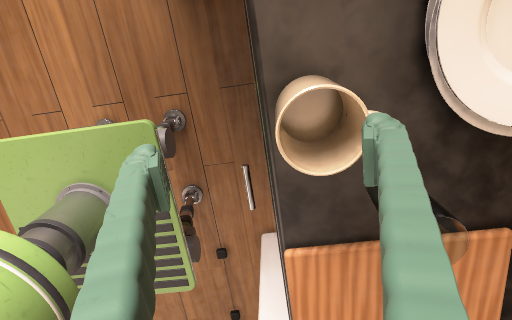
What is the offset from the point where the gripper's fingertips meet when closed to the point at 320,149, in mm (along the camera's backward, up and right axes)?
(-183, 10, 80)

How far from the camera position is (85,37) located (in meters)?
1.266

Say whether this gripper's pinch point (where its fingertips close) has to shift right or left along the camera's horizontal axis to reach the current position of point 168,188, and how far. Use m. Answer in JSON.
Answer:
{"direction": "left", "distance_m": 0.068}

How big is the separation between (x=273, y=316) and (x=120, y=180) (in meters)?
1.041

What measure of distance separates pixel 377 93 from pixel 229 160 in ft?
3.436

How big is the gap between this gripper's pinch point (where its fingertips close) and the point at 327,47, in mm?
241

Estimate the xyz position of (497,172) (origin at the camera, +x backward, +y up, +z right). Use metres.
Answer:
(-0.460, -0.018, 0.350)

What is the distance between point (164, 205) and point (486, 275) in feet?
1.775

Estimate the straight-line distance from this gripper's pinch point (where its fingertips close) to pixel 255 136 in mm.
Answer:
1157

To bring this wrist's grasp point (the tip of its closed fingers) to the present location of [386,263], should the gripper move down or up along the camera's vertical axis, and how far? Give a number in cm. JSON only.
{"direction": "down", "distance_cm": 3.4}

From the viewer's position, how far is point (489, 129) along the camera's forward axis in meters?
0.402

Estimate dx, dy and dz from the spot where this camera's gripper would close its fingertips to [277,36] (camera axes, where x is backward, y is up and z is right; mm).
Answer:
(-172, 154, 23)

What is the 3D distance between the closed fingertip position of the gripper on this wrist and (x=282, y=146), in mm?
121

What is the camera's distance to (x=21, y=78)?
133.4 centimetres

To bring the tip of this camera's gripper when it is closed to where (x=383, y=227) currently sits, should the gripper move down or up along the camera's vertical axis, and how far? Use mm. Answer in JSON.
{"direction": "down", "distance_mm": 27}

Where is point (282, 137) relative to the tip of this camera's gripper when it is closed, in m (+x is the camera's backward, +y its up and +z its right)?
(-0.157, 0.024, 0.028)

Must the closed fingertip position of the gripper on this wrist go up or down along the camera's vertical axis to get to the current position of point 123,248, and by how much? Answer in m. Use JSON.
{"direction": "down", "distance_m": 0.037}

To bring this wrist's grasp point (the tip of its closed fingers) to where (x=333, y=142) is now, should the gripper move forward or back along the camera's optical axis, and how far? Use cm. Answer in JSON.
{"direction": "forward", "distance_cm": 18.3}

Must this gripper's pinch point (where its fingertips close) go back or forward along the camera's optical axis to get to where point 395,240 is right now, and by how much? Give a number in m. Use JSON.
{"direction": "back", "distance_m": 0.133}

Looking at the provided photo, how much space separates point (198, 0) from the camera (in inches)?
47.39
